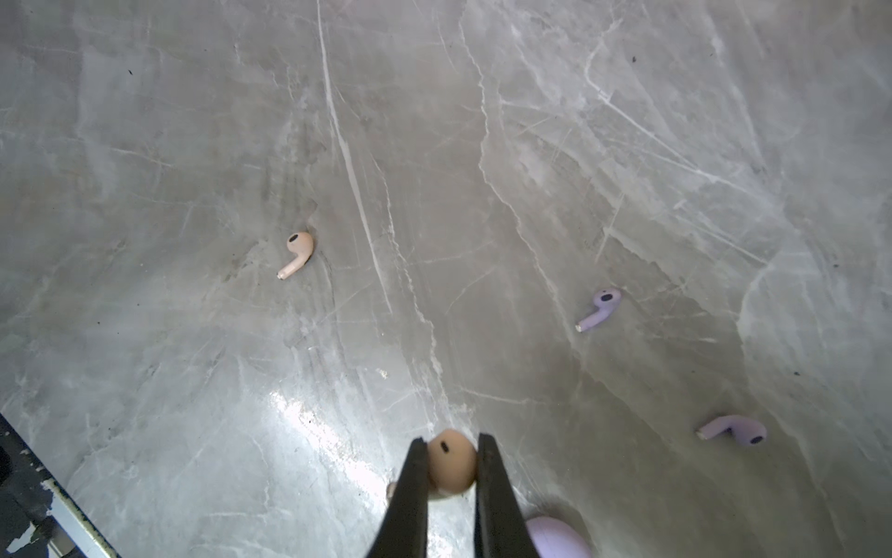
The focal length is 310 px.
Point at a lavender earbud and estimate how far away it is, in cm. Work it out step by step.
Location: (601, 307)
Opposite edges: (580, 331), (616, 288)
Span in pixels = √((616 - 580)² + (331 - 288)²) = 56 px
True span ≈ 3.3 cm
Depth = focal length · true span / span in pixels = 310 · 3.3 / 56 = 18.3 cm
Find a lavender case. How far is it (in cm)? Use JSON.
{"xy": [555, 538], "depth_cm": 16.3}
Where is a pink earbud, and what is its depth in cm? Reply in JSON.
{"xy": [450, 468], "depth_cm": 9.0}
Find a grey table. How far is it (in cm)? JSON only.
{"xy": [193, 144], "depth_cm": 22.9}
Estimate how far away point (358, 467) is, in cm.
18.7
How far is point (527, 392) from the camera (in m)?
0.193
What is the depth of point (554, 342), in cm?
19.9
